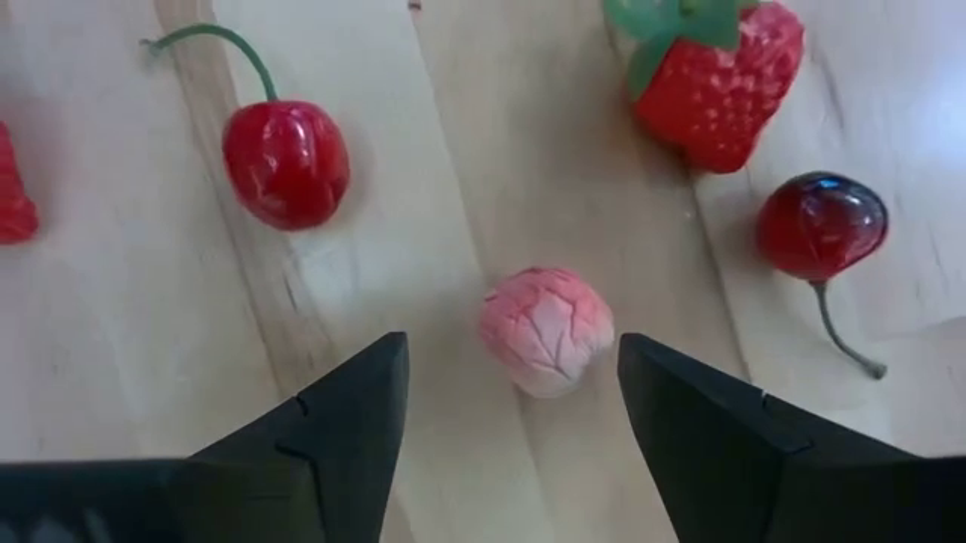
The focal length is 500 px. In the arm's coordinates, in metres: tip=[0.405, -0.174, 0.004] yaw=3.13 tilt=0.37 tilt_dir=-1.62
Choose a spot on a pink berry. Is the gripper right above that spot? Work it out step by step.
Pink berry: pixel (547, 328)
Where the gripper would land: (527, 354)
Gap right in the picture ~ 0.002 m
Gap up in the picture ~ 0.007 m
Picture right, in the arm's axes = (cos(yaw), sin(yaw)) = (cos(3.13), sin(3.13)) = (-1.000, 0.012)
Picture up, in the arm's axes = (-sin(yaw), cos(yaw)) = (-0.012, -1.000)
Move = gap right * picture right + gap up * picture up = 0.002 * (-1.000, 0.012) + 0.007 * (-0.012, -1.000) = (-0.002, -0.007) m
Goal = tip + move = (0.405, -0.174) + (-0.002, -0.007) = (0.403, -0.181) m
Distance to move = sqrt((-0.002)**2 + (-0.007)**2) = 0.007 m
Lined up (within 0.02 m)? 0.007 < 0.02, so yes
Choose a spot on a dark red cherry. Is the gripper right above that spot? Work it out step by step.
Dark red cherry: pixel (823, 223)
Where the gripper would land: (527, 354)
Gap right in the picture ~ 0.061 m
Gap up in the picture ~ 0.029 m
Picture right, in the arm's axes = (cos(yaw), sin(yaw)) = (cos(3.13), sin(3.13)) = (-1.000, 0.012)
Picture up, in the arm's axes = (-sin(yaw), cos(yaw)) = (-0.012, -1.000)
Move = gap right * picture right + gap up * picture up = 0.061 * (-1.000, 0.012) + 0.029 * (-0.012, -1.000) = (-0.061, -0.028) m
Goal = tip + move = (0.405, -0.174) + (-0.061, -0.028) = (0.344, -0.202) m
Distance to move = sqrt((-0.061)**2 + (-0.028)**2) = 0.067 m
Lined up (within 0.02 m)? 0.067 >= 0.02, so no
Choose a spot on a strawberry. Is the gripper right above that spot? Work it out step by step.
Strawberry: pixel (717, 76)
Where the gripper would land: (527, 354)
Gap right in the picture ~ 0.033 m
Gap up in the picture ~ 0.054 m
Picture right, in the arm's axes = (cos(yaw), sin(yaw)) = (cos(3.13), sin(3.13)) = (-1.000, 0.012)
Picture up, in the arm's axes = (-sin(yaw), cos(yaw)) = (-0.012, -1.000)
Move = gap right * picture right + gap up * picture up = 0.033 * (-1.000, 0.012) + 0.054 * (-0.012, -1.000) = (-0.034, -0.054) m
Goal = tip + move = (0.405, -0.174) + (-0.034, -0.054) = (0.371, -0.228) m
Distance to move = sqrt((-0.034)**2 + (-0.054)**2) = 0.064 m
Lined up (within 0.02 m)? 0.064 >= 0.02, so no
